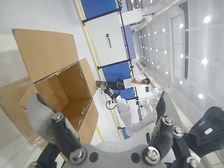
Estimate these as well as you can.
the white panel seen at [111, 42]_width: 92 centimeters
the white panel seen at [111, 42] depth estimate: 286 centimeters
